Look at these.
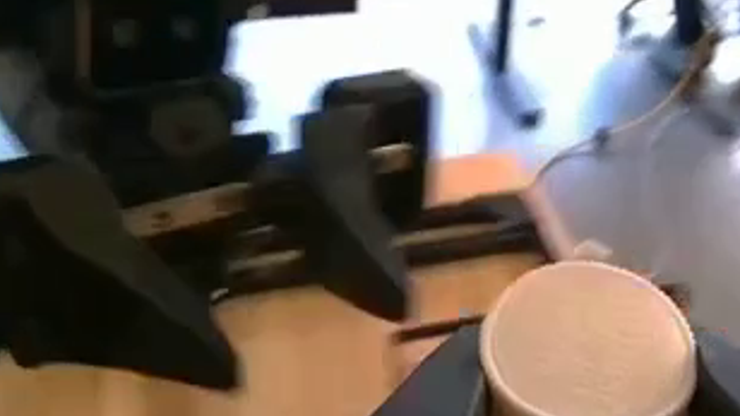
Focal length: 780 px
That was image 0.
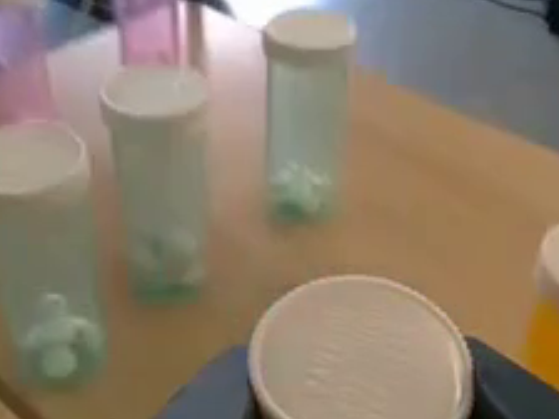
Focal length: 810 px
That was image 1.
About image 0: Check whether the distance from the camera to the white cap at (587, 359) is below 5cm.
nope
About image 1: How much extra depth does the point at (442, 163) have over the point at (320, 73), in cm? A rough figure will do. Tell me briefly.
7cm more distance.
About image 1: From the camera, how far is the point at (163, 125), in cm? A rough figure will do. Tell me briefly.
It's about 19cm away.
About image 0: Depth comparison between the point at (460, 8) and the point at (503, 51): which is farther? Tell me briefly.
The farther one is the point at (460, 8).
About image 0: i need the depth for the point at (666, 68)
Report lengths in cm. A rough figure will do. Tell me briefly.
The point at (666, 68) sits about 294cm away.
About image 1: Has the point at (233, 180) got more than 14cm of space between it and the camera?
yep
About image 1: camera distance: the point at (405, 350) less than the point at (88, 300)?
yep
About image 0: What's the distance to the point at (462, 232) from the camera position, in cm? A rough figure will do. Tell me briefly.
82cm, roughly.
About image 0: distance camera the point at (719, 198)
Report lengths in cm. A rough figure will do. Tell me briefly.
The camera is 227cm from the point at (719, 198).
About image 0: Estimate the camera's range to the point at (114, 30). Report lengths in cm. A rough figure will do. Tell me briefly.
27cm.
